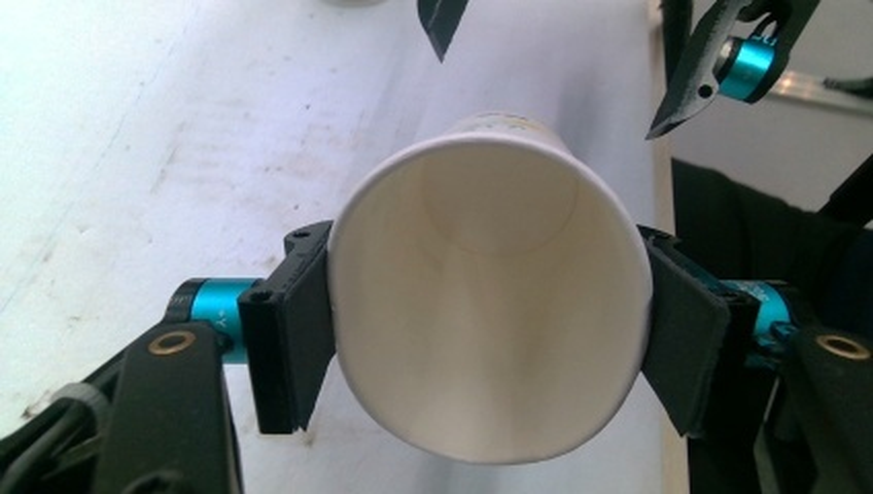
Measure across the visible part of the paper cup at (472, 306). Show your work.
Real size: about 6.6 cm
Opposite edges: (342, 370), (635, 228)
Apparent size = sqrt((635 - 342)^2 + (370 - 228)^2) = 326 px
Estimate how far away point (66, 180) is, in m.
0.239
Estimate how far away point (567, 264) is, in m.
0.133
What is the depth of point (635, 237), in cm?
8.6
